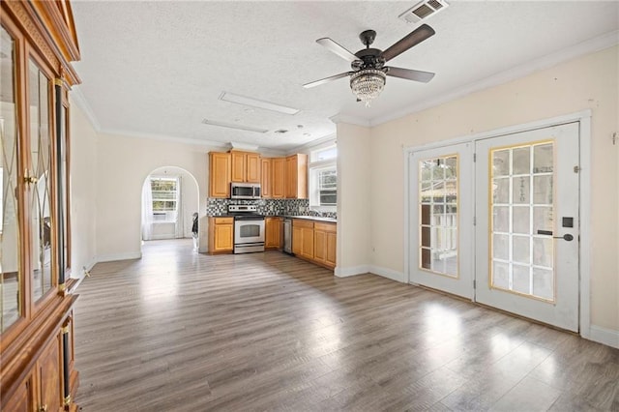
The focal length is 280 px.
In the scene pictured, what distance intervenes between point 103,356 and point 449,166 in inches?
170

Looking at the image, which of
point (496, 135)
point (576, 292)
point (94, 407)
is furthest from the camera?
point (496, 135)

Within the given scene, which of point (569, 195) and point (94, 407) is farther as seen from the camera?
point (569, 195)

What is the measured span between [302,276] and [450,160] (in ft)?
9.68

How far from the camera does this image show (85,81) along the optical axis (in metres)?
3.47

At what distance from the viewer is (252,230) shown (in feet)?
23.2

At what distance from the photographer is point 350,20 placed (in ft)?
7.45

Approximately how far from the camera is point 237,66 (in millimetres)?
3043

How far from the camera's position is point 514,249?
316cm

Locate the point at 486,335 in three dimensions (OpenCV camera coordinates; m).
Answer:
(1.70, 1.24, 2.66)

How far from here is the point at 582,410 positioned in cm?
170

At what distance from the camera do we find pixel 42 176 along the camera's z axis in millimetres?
1312

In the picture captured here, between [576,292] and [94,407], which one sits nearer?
[94,407]

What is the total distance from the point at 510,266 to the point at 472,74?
2.25 metres

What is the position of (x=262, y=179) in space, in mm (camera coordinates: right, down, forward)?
(-1283, -728, 7602)

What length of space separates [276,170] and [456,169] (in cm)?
499

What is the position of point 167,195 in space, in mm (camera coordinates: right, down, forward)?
(-5044, -362, 9891)

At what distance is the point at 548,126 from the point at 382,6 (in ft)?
7.08

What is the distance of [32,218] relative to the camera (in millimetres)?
1173

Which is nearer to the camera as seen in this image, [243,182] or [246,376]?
[246,376]

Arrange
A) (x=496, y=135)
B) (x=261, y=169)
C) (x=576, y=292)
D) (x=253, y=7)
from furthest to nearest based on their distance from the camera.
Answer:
(x=261, y=169)
(x=496, y=135)
(x=576, y=292)
(x=253, y=7)

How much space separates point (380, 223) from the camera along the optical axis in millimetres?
4867

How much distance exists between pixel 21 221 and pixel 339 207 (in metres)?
4.05
